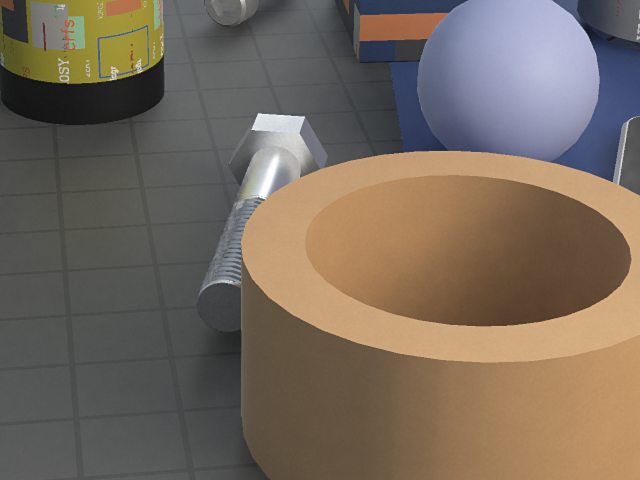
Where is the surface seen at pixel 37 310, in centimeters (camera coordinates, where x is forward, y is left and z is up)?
(47.6, 7.6, -1.9)

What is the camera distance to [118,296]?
1.587ft

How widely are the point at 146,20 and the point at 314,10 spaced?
120 millimetres

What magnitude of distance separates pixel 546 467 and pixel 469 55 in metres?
0.181

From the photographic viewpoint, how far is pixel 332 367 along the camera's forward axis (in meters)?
0.377

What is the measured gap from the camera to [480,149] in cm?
53.6

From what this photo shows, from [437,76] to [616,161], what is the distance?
6.5cm

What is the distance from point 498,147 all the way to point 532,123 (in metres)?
0.013

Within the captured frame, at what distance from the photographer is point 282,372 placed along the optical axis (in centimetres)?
39.0

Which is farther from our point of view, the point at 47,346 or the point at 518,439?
the point at 47,346

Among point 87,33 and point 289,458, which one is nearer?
point 289,458

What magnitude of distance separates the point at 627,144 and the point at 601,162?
11 mm

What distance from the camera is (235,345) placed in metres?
0.461

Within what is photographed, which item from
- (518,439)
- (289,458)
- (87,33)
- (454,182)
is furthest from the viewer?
(87,33)

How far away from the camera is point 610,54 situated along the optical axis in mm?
652

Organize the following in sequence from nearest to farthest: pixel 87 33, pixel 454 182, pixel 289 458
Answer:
pixel 289 458 < pixel 454 182 < pixel 87 33

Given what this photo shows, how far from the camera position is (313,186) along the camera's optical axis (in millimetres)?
437

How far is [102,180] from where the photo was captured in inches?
21.62

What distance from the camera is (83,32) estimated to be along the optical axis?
1.876 feet

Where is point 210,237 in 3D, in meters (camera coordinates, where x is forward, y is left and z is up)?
(0.516, 0.032, 0.001)

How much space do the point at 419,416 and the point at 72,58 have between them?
24.8cm

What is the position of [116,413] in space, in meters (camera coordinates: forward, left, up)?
(0.432, 0.050, -0.043)
